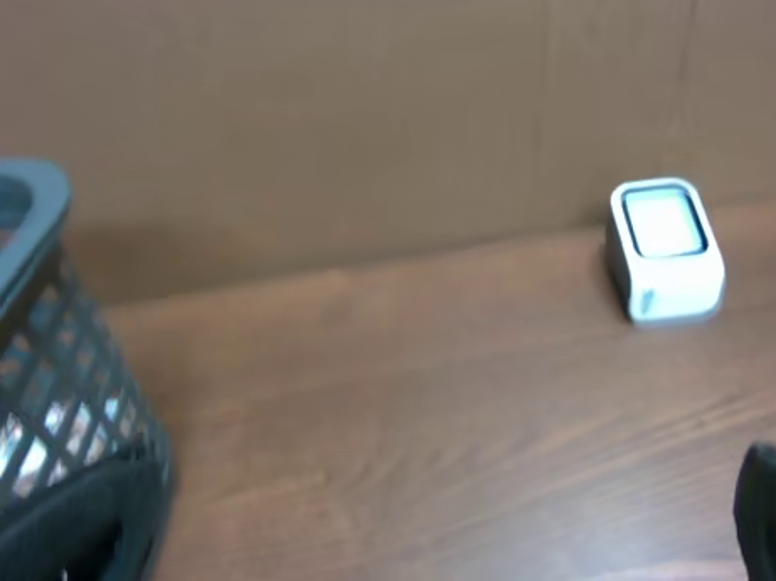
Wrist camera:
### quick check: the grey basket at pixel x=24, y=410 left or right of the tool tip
left

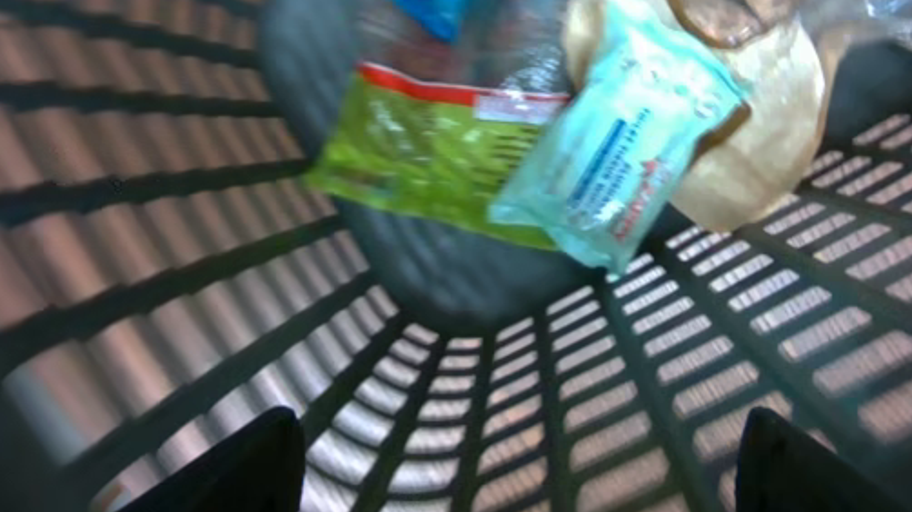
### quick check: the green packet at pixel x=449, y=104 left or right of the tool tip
left

